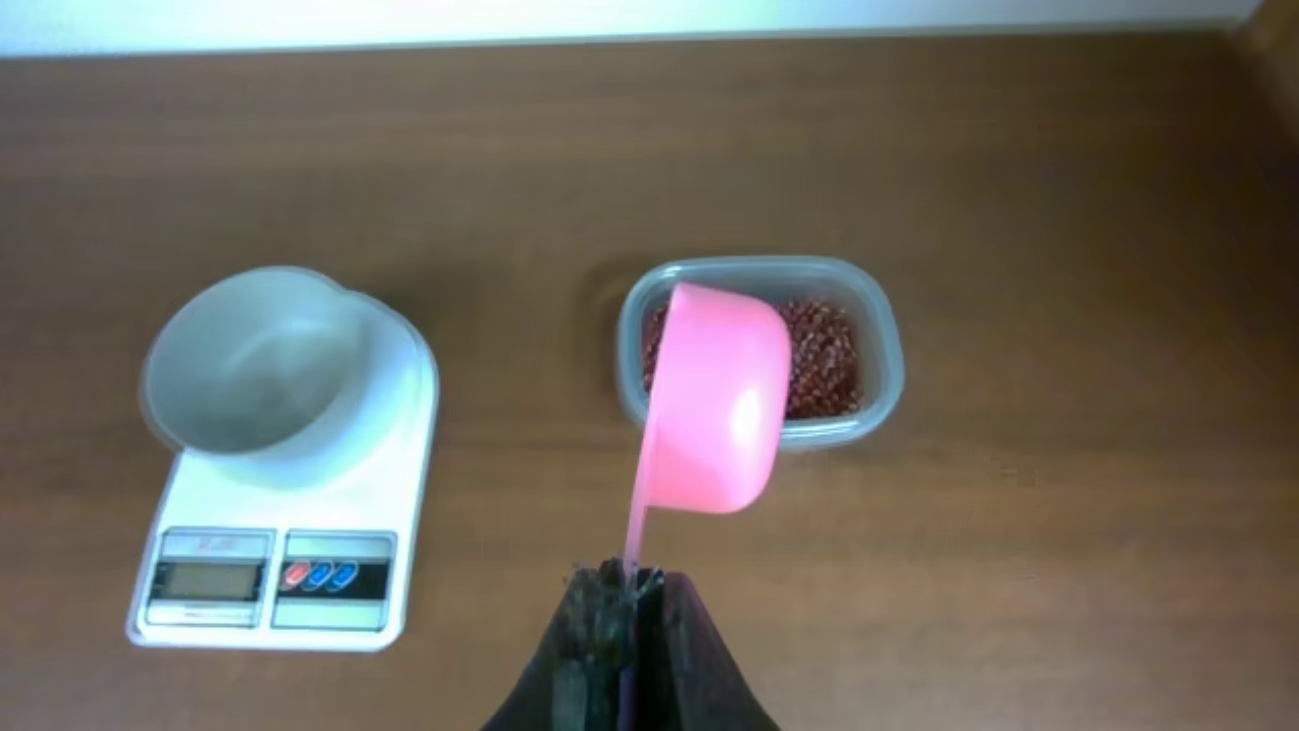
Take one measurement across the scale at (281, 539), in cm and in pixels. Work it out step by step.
True size ~ 15.8 cm
Edges: (176, 457), (421, 495)
Size in the image = sqrt((421 - 176)**2 + (495 - 457)**2) = 248 px
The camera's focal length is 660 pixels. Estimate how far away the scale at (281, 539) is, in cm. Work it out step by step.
Depth = focal length * true size / size in the image = 660 * 15.8 / 248 = 42.0 cm
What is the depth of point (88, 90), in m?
0.592
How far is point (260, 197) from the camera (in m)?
0.535
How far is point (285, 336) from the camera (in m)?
0.425
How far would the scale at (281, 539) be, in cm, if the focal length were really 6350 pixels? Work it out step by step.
Depth = focal length * true size / size in the image = 6350 * 15.8 / 248 = 404.6 cm
